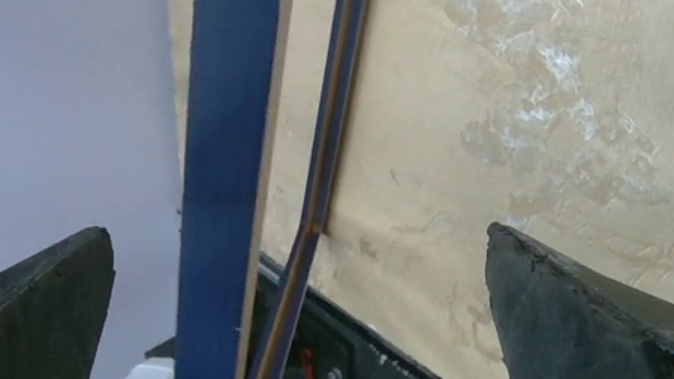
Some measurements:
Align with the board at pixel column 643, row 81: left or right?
right
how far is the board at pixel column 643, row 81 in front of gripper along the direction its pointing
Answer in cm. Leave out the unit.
14.3
